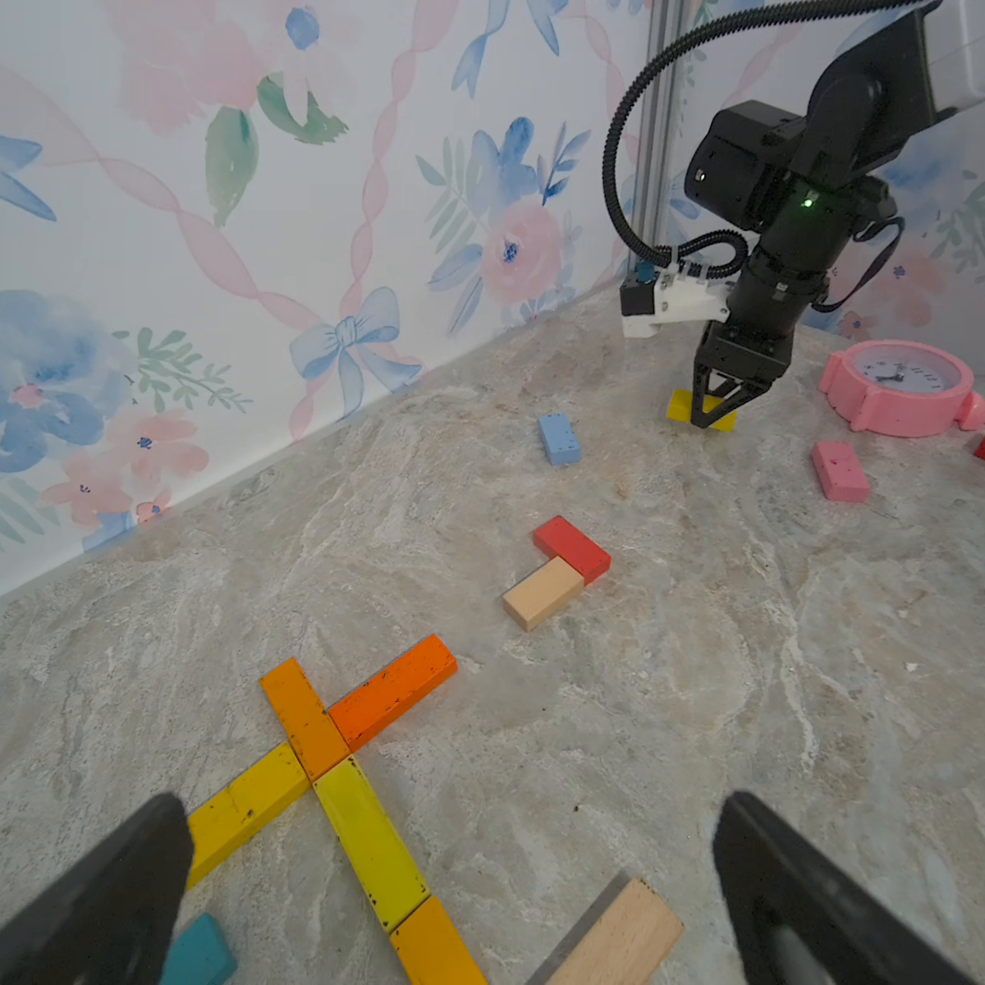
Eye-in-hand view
Which horizontal direction in the camera image points from the yellow block at (377, 853) toward the bare wooden rectangular block at (552, 586): left or right? Answer in JSON. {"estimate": "right"}
Would pushing the bare wooden rectangular block at (552, 586) away from the yellow block at (377, 853) send it rightward in this image? Answer in JSON. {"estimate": "yes"}
Rejecting the object shown lower in the frame, which of the yellow block at (377, 853) or the bare wooden rectangular block at (552, 586) would be chosen? Answer in JSON. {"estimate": "the bare wooden rectangular block"}
